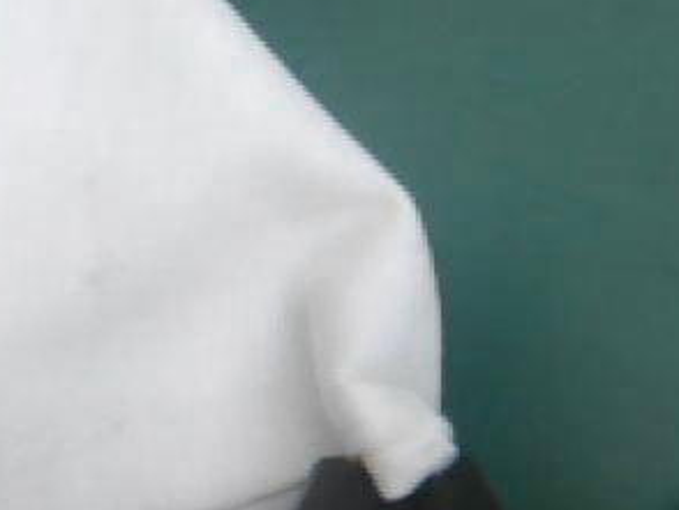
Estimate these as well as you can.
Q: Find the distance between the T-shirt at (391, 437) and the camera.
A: 4.6 in
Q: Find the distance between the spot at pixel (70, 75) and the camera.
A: 5.4 in
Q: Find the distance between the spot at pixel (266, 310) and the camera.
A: 5.1 in
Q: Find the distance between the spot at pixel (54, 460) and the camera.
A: 5.2 in
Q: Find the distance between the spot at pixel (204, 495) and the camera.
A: 5.1 in
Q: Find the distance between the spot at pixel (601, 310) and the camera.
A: 5.3 in
